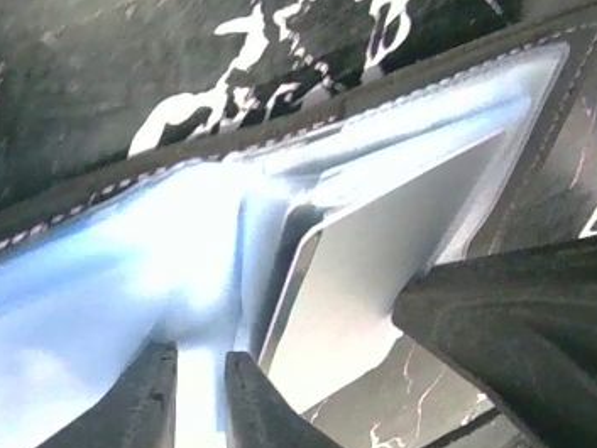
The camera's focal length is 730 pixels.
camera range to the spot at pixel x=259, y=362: 164 millimeters
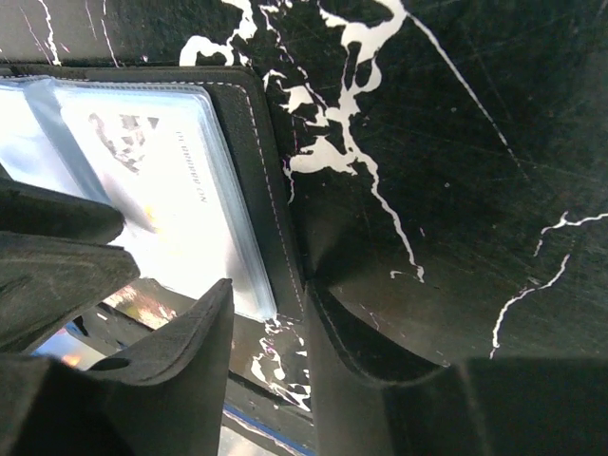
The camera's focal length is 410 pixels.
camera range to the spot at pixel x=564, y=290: 103 millimeters
